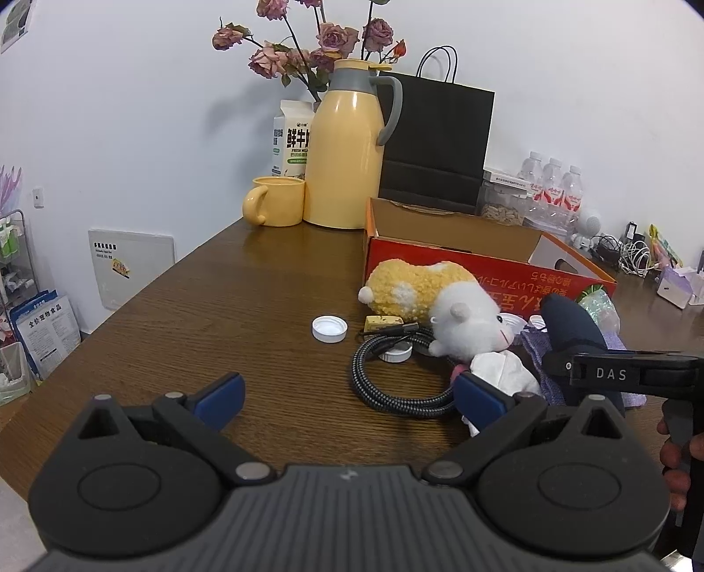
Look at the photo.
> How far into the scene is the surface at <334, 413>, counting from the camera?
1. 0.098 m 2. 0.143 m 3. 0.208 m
3.
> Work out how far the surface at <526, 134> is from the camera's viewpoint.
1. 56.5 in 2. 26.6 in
2.
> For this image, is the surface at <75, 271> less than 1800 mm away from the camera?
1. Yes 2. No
1.
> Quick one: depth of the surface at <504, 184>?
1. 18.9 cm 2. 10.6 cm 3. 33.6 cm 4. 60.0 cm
4.
